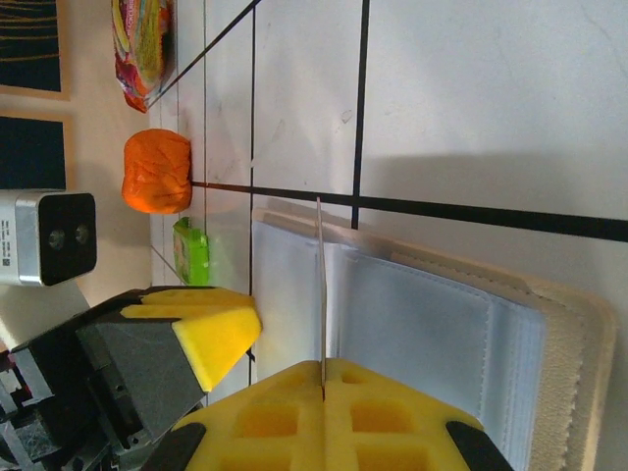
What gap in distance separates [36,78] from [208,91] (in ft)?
1.42

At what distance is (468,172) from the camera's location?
0.10 metres

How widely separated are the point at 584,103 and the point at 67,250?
20.3 centimetres

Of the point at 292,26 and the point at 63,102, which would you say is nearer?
the point at 292,26

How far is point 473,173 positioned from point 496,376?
48 millimetres

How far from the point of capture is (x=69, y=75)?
569 millimetres

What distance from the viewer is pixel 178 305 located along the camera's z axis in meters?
0.19

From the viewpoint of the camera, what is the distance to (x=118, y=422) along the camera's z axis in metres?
0.18

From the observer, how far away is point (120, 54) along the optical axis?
41.0cm

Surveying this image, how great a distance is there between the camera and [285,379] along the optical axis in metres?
0.08

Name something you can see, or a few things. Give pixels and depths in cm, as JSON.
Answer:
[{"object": "open holder", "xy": [443, 324], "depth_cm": 9.9}, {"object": "small green packet", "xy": [189, 249], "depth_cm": 29.6}]

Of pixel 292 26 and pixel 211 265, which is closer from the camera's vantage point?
pixel 292 26

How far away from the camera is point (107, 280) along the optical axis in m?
0.64

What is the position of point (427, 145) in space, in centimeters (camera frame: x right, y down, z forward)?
(3.1, -2.6, 10.7)

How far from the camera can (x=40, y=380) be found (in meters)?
0.15

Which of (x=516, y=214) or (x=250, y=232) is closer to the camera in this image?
(x=516, y=214)

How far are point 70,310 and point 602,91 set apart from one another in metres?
0.23

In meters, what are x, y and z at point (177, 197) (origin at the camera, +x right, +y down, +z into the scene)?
(-0.119, -0.037, 0.338)
